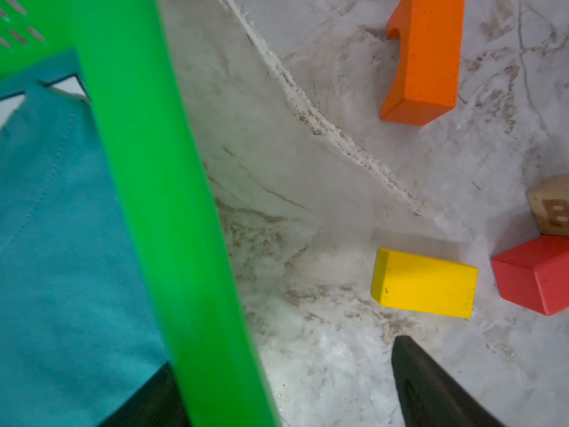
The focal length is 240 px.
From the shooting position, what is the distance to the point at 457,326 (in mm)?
151

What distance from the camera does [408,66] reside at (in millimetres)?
117

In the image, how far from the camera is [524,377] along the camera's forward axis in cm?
15.4

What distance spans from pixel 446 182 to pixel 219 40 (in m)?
0.162

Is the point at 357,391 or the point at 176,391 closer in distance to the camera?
the point at 176,391

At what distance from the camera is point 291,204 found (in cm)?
14.5

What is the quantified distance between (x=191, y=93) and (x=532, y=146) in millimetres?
225

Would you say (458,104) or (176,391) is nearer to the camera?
(176,391)

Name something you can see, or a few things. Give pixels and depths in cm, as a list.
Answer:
- teal shirt [40,240]: 12.4 cm

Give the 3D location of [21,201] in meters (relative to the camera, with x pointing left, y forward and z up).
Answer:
(0.124, 0.124, 0.005)

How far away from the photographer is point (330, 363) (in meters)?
0.148

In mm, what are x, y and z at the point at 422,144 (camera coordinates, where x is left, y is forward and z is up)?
(-90, 148, 42)

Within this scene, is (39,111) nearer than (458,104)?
Yes

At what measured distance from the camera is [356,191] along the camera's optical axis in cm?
14.7

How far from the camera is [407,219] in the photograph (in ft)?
0.487

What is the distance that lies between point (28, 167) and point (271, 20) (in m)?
0.145

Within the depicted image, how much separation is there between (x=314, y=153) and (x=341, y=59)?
5.7 cm

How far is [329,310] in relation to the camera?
0.148 metres
